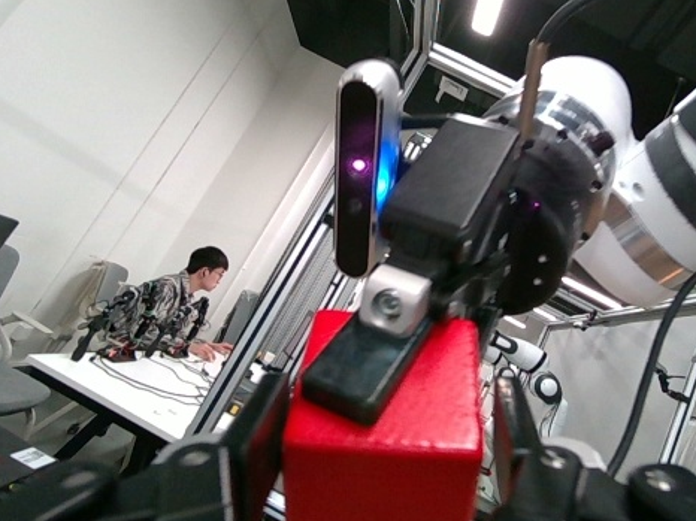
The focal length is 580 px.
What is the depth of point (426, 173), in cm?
18.1
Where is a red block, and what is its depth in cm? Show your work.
Pixel: (399, 475)
Edges: (287, 427), (478, 427)
Size in pixels = 478 − 287 = 191 px
Physical size ≈ 4.2 cm
Distance from the camera = focal length × physical size / size in pixels = 580 × 4.2 / 191 = 12.8 cm
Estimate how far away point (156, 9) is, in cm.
342.7
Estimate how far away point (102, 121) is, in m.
3.303
